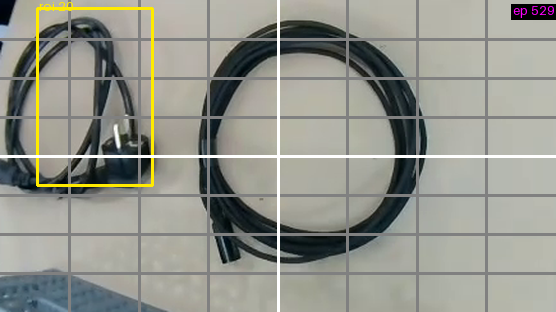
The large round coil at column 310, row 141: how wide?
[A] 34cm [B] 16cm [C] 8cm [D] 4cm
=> [B]
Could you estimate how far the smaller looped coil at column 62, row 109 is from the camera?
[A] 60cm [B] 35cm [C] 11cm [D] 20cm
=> [B]
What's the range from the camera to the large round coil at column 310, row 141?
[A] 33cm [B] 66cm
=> [A]
